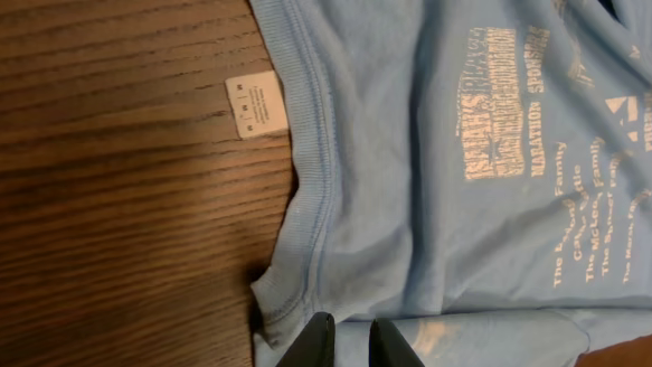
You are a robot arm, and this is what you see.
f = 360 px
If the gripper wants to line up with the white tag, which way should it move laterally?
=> Left
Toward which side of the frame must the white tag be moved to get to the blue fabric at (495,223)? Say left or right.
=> Right
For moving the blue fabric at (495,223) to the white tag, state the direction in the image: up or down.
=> Up
